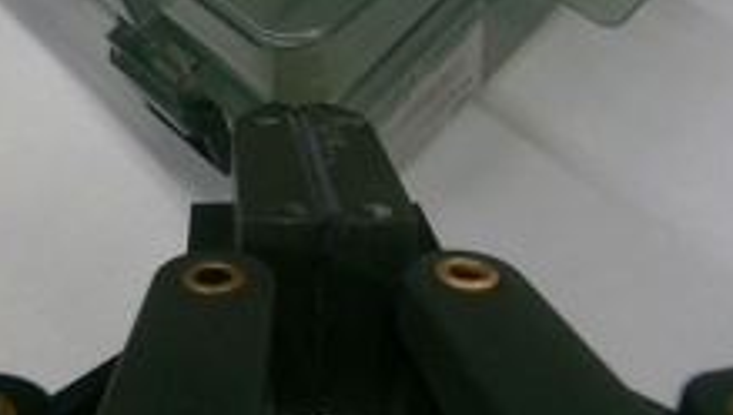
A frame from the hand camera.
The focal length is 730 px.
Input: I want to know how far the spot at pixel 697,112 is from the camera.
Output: 14.5 cm
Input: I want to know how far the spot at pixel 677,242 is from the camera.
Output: 13.6 cm
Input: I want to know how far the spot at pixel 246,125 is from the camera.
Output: 9.9 cm
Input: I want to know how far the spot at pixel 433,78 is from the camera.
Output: 12.5 cm
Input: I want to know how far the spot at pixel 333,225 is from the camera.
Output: 7.8 cm
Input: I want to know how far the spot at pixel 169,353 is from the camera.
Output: 6.3 cm
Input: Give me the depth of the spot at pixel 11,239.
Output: 15.2 cm
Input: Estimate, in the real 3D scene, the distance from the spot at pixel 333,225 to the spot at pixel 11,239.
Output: 10.5 cm
